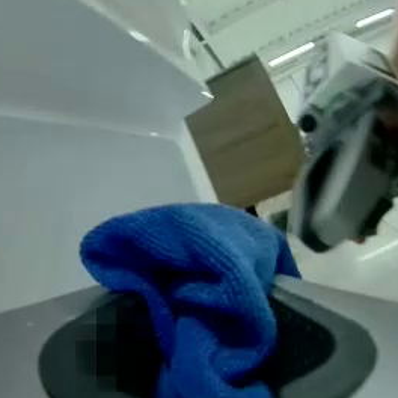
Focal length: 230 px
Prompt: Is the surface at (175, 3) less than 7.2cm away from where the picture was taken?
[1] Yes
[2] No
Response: 2

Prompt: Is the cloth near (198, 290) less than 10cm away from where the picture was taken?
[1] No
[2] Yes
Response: 2

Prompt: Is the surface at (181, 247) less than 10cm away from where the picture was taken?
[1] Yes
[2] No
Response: 1

